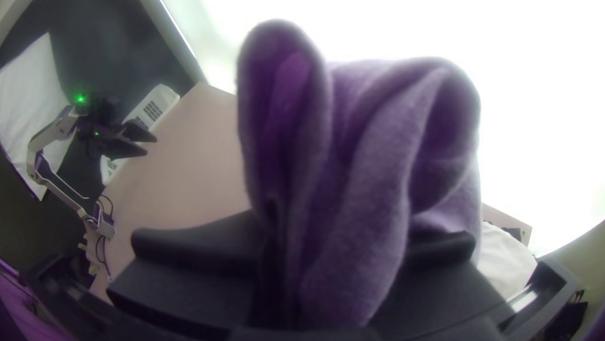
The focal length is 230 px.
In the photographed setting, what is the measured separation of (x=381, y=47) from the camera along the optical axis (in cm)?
36.7

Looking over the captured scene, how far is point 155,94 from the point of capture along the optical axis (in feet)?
3.435

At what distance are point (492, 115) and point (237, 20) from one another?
72.6cm

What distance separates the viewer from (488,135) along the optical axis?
1.096ft

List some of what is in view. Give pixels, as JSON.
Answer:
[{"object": "bunched shirt", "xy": [363, 163]}]

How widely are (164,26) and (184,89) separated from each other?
1.882 feet

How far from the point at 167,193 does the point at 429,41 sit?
723 mm

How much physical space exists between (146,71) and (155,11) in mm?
498

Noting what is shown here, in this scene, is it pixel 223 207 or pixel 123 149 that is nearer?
pixel 123 149

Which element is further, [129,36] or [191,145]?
[129,36]

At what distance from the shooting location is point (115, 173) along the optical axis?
2.443 feet

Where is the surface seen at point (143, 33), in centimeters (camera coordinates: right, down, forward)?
(-121.2, -97.4, 114.8)

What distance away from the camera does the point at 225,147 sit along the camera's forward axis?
23.37 inches

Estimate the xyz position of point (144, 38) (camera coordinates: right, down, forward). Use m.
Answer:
(-1.209, -0.939, 1.174)

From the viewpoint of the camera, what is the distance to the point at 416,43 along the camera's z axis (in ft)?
1.008

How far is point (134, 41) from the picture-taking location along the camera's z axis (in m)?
1.132

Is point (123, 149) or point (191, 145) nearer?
point (123, 149)

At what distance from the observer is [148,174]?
65.3cm
